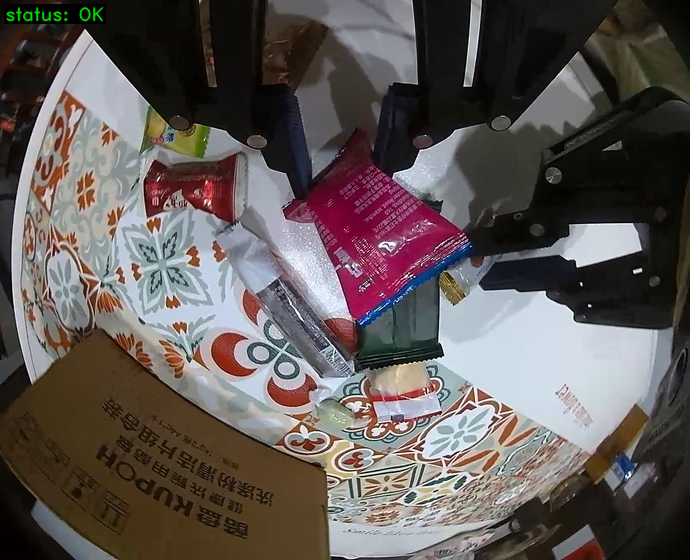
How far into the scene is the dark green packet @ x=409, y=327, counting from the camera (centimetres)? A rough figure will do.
14 cm
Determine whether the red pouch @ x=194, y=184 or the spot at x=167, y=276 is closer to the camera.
the red pouch @ x=194, y=184
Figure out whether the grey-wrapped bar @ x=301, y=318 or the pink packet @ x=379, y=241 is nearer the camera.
the pink packet
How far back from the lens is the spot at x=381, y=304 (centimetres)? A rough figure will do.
10 cm
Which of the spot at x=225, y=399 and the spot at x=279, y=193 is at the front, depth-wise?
the spot at x=279, y=193
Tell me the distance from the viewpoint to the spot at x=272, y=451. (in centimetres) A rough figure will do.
17 cm
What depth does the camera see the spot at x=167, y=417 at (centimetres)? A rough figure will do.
13 cm
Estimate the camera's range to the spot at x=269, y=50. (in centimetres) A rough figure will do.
8 cm
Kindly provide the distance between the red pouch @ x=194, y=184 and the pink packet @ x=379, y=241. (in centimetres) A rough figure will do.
9 cm
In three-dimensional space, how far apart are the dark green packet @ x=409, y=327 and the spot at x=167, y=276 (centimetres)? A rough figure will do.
15 cm
